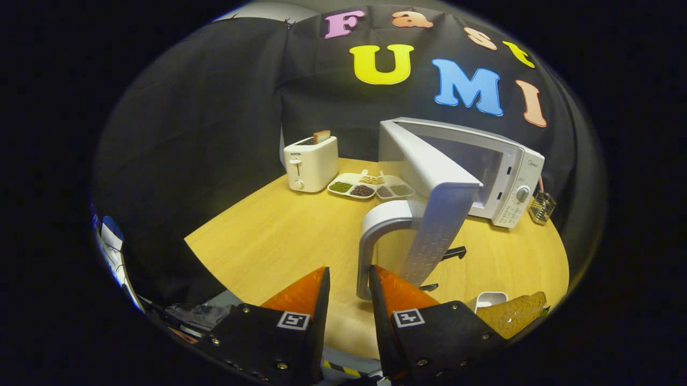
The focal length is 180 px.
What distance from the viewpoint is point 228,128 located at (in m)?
0.637

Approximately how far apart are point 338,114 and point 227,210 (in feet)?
2.376

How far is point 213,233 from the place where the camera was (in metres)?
0.397

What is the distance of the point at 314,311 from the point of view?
77 mm

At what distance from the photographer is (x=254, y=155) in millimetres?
833

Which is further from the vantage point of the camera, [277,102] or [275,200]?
[277,102]

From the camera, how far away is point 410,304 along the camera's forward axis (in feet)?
0.267

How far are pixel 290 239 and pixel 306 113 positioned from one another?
0.813 m

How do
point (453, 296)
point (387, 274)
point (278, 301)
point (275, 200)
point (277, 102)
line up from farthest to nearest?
point (277, 102)
point (275, 200)
point (453, 296)
point (387, 274)
point (278, 301)

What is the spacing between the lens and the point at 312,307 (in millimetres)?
82

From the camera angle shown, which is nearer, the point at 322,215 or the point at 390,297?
the point at 390,297

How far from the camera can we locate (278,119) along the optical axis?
0.877 meters

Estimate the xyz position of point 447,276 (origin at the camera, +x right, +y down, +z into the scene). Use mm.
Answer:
(184, 164, 259)

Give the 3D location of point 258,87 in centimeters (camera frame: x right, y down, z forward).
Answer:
(-48.0, -69.2, 65.8)

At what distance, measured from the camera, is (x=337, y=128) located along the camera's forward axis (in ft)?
2.792

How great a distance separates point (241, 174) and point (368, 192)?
27.20 inches

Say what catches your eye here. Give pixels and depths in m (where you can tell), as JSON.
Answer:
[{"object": "small wire basket", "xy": [542, 206]}, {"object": "white toaster", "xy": [311, 163], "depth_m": 0.502}, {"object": "round wooden table", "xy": [279, 241], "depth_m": 0.380}, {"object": "small white dish", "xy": [490, 297]}, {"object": "white microwave", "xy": [505, 177]}]

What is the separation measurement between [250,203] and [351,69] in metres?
0.842
